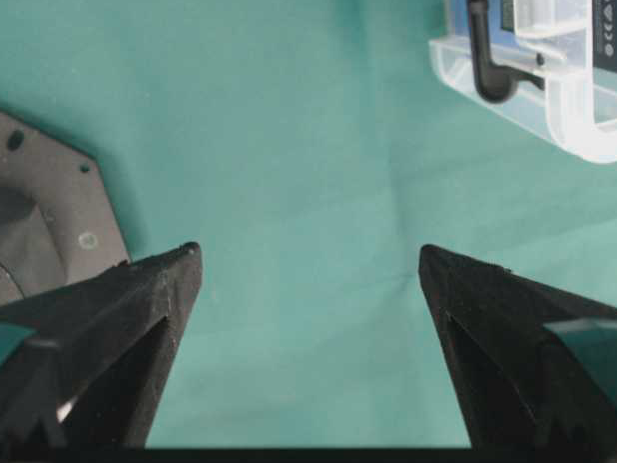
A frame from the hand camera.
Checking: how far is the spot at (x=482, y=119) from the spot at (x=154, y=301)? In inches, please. 13
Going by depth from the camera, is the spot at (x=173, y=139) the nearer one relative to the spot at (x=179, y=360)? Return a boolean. True
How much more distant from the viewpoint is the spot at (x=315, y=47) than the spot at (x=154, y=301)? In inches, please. 10
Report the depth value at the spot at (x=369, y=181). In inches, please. 17
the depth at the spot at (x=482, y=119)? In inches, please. 17
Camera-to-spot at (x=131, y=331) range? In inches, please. 5
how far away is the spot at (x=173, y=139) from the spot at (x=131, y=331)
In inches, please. 11
